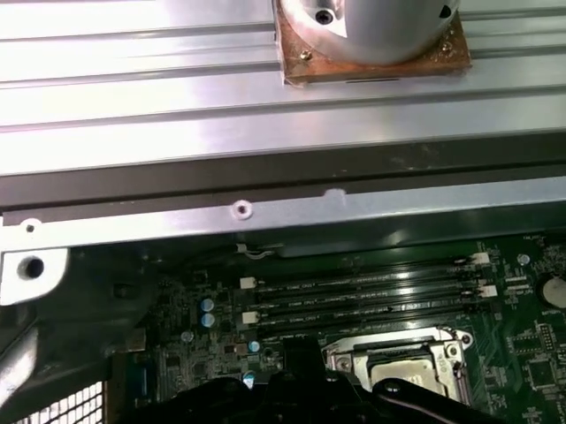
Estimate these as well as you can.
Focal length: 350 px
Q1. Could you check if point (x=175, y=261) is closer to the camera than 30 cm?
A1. Yes.

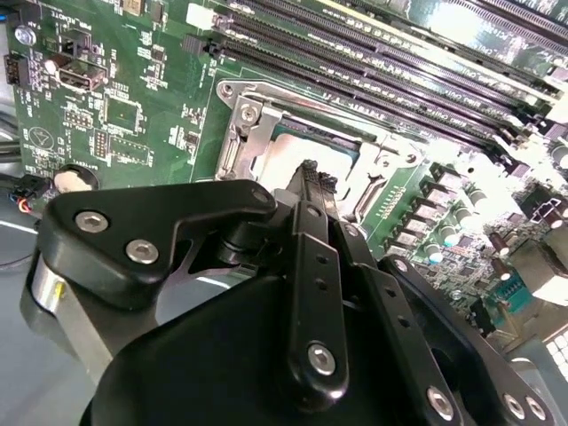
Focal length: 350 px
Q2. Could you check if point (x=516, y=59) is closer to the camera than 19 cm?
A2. Yes.

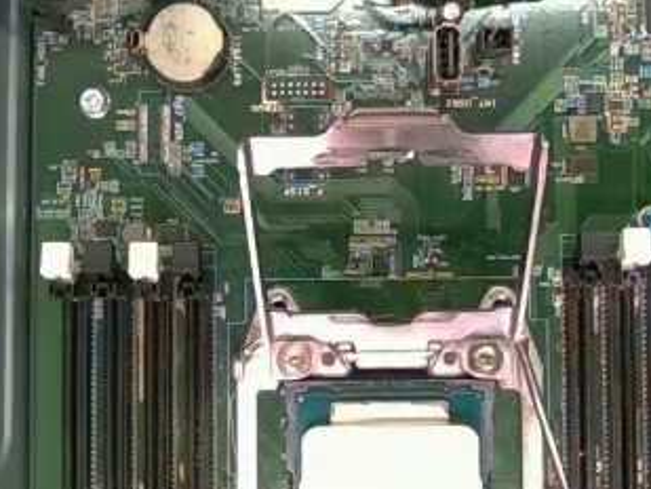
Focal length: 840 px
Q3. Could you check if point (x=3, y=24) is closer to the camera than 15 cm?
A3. No.

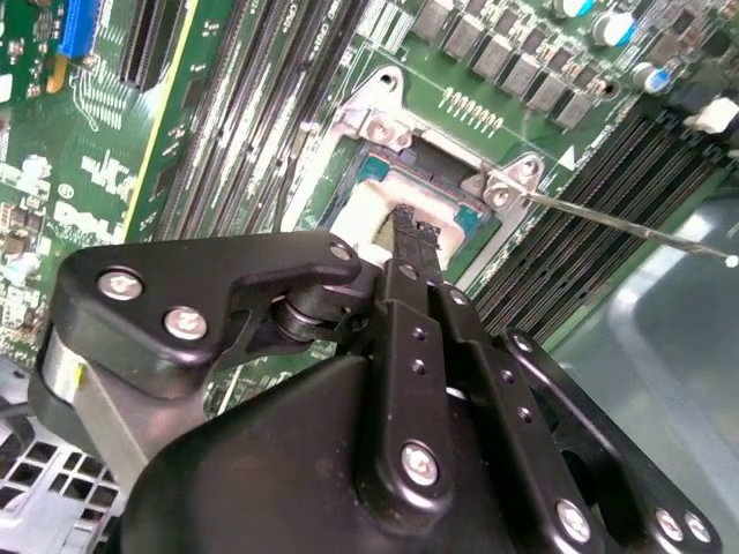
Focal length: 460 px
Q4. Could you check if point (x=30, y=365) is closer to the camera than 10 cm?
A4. No.

